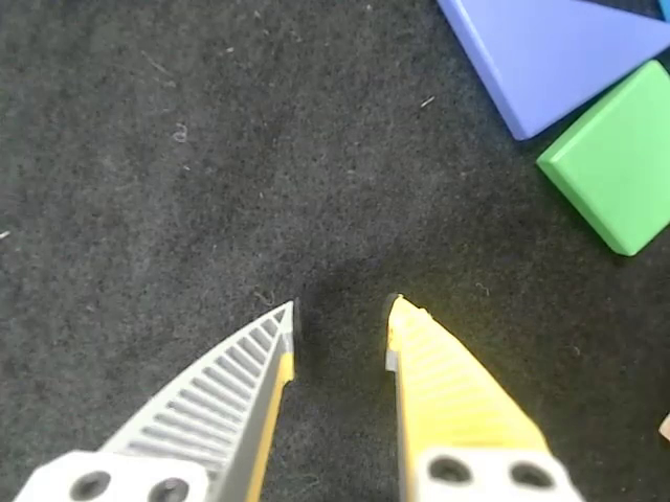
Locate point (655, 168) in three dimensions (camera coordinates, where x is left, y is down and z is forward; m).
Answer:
(-0.084, -0.019, 0.120)

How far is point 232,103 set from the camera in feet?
0.404

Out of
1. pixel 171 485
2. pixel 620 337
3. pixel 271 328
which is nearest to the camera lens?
pixel 171 485

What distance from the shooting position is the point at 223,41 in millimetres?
121

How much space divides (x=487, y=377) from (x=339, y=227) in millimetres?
53

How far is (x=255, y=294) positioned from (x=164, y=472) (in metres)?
0.063

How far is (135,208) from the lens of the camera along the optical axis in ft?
0.413

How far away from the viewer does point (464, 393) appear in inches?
3.66

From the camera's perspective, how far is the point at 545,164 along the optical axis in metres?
0.122

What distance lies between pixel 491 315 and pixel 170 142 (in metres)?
0.099

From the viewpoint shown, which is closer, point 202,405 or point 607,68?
point 202,405

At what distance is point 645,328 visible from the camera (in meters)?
0.136

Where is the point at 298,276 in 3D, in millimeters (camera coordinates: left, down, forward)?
(7, 9, 130)

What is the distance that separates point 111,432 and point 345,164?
0.100 meters

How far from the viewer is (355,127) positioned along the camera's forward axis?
4.92 inches

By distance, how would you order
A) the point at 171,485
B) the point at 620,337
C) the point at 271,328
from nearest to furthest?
1. the point at 171,485
2. the point at 271,328
3. the point at 620,337

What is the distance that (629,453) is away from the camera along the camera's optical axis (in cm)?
14.2

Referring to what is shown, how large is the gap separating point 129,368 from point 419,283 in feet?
0.274

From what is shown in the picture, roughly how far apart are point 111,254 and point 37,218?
0.069ft

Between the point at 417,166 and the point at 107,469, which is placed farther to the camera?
the point at 417,166

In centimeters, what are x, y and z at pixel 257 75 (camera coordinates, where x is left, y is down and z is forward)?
(1.7, -4.4, 12.2)

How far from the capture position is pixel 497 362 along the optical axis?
136 millimetres

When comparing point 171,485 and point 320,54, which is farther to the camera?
point 320,54
